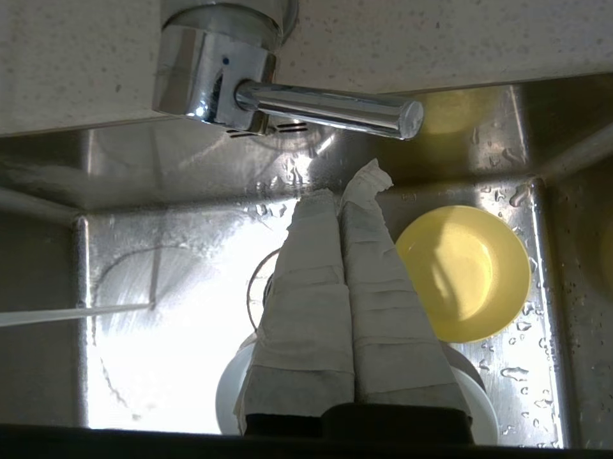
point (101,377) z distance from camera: 41.8 cm.
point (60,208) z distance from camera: 39.7 cm.
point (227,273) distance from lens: 42.0 cm.
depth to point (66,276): 41.2 cm.
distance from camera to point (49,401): 37.9 cm.
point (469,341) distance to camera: 38.1 cm.
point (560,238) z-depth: 37.5 cm.
